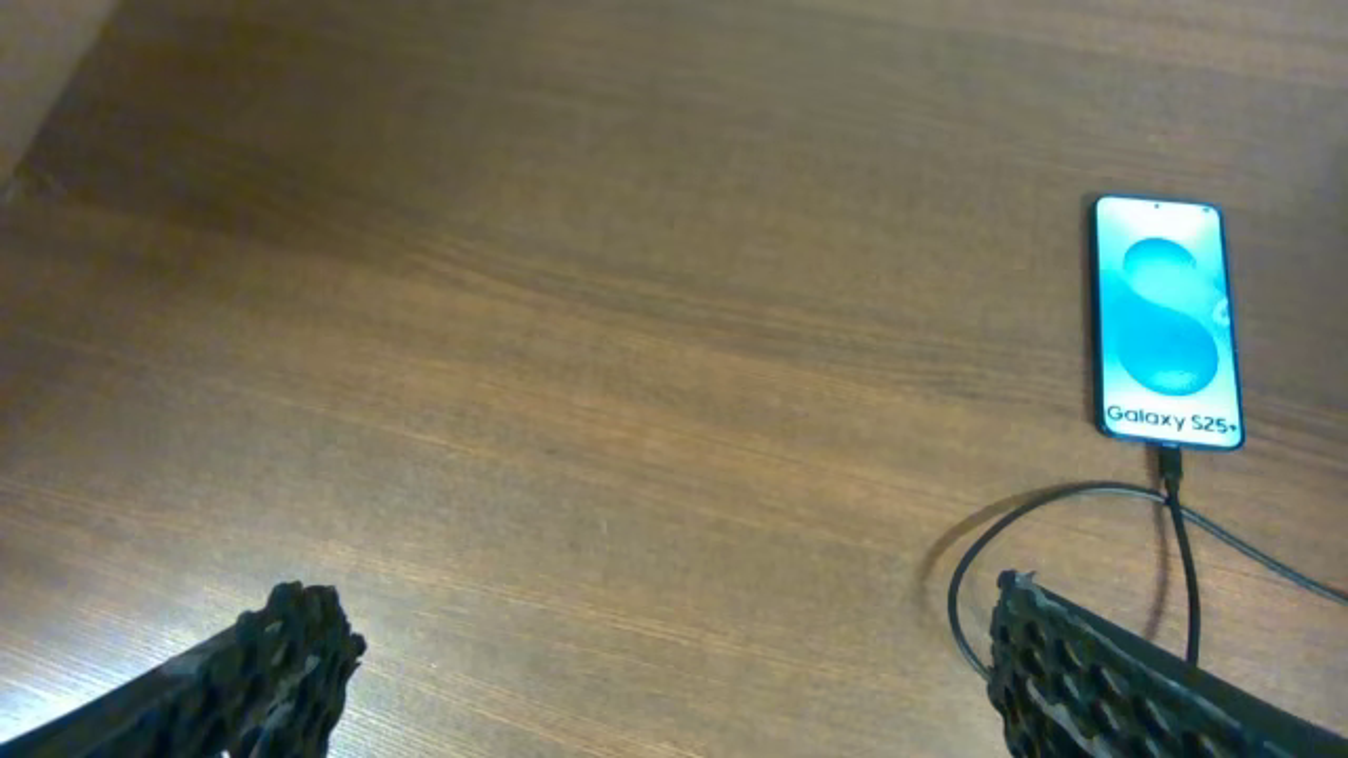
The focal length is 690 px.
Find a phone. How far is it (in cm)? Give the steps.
Location: (1167, 371)
Endpoints: (1096, 325), (1233, 321)
Span in pixels = √((1233 - 1096)² + (325 - 321)²) = 137 px
Real span ≈ 7.8 cm
Depth = focal length · real span / span in pixels = 690 · 7.8 / 137 = 39.3 cm
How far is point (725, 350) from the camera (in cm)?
41.5
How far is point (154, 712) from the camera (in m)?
0.062
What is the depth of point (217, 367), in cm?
42.5
